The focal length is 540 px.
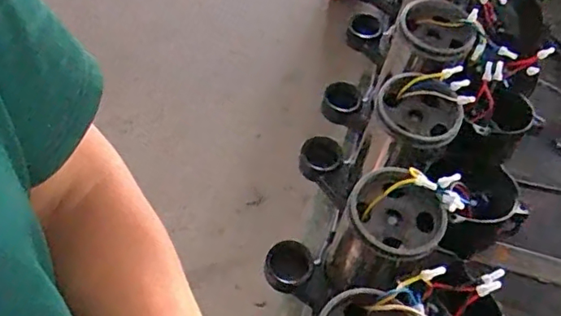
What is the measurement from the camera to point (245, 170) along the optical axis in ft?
5.61

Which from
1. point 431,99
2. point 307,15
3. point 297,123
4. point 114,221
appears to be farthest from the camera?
point 307,15

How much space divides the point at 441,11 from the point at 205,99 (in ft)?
4.49

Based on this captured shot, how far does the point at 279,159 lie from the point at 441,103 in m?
1.16

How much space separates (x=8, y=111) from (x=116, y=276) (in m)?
0.13

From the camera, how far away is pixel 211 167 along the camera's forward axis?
171.1 cm

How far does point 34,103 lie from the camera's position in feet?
1.02

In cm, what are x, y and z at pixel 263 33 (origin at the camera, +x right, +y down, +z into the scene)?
(-6.4, -47.3, 207.0)

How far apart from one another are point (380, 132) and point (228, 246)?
3.479 ft

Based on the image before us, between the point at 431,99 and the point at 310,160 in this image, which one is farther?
the point at 310,160

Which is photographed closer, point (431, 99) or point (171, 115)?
point (431, 99)

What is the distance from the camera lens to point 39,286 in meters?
0.27

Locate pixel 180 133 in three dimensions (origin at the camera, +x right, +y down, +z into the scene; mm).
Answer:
(-335, -83, 1811)

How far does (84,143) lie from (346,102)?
0.45 meters

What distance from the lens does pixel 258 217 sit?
5.262 feet

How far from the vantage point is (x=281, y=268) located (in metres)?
0.62

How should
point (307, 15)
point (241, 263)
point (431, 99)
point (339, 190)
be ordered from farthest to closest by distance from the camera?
point (307, 15) → point (241, 263) → point (339, 190) → point (431, 99)

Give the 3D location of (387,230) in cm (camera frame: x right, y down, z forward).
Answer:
(10.1, 6.8, 51.0)

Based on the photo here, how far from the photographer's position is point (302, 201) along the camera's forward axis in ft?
5.34

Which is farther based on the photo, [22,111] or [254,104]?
[254,104]

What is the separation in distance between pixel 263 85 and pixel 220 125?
0.22 m

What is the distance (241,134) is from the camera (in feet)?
5.90

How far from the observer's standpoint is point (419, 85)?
0.59m
